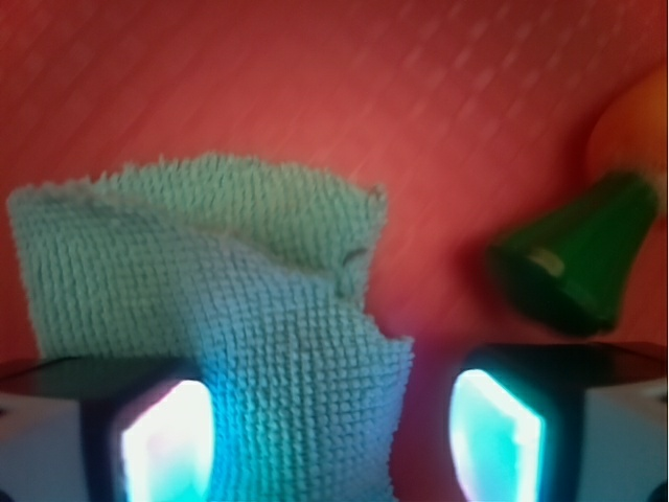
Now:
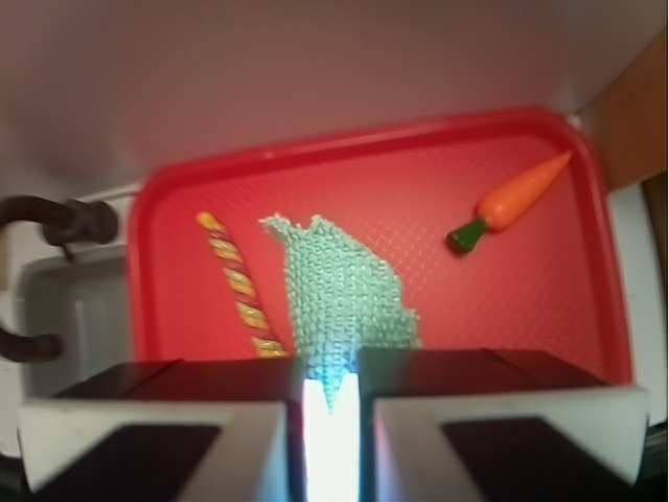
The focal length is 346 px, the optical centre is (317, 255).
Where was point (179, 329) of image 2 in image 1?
out of view
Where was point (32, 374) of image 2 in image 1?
out of view
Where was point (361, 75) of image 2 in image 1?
out of view
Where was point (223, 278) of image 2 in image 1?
out of view
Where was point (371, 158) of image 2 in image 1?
out of view
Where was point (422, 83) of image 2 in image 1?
out of view
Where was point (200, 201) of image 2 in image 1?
out of view
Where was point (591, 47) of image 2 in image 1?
out of view
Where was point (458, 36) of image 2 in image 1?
out of view
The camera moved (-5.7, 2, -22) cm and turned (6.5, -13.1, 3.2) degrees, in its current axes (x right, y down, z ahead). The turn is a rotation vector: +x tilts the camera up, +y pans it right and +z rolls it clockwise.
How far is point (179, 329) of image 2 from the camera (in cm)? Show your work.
Match in image 1: out of view, so can't triangulate
Estimated depth ≈ 31.6 cm
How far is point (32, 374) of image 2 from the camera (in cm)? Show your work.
Match in image 1: out of view, so can't triangulate
Estimated depth ≈ 35.8 cm
